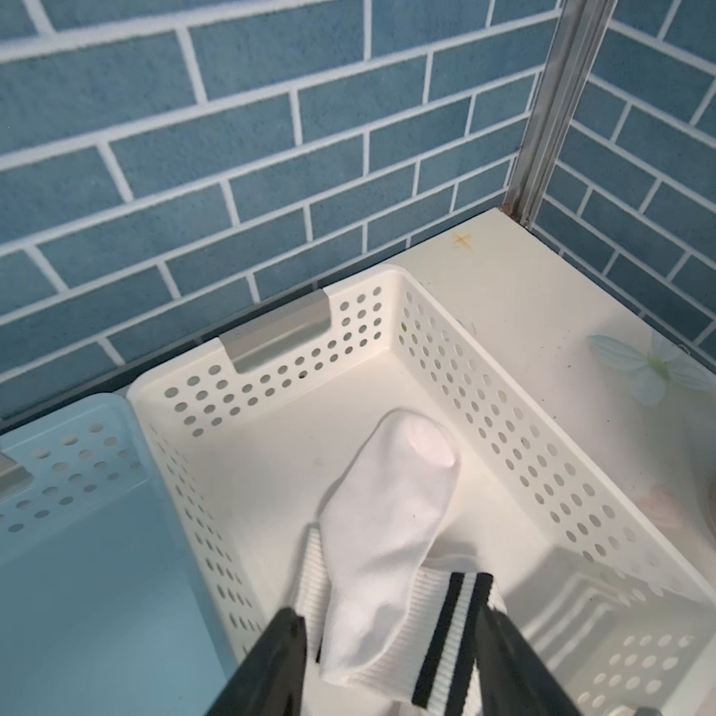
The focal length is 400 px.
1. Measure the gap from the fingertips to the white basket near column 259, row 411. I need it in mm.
249 mm
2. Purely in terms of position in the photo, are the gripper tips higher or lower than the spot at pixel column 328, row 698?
higher
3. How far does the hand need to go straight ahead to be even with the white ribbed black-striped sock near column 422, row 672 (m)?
0.062 m
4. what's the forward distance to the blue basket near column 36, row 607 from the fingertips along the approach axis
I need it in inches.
3.9 in
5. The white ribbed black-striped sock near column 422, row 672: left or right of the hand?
right
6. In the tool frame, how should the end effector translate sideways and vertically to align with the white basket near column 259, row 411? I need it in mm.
left by 106 mm, down by 76 mm
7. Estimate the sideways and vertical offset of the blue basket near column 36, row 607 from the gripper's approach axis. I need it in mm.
left by 217 mm, down by 137 mm
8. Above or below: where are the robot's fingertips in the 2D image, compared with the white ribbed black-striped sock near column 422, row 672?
above
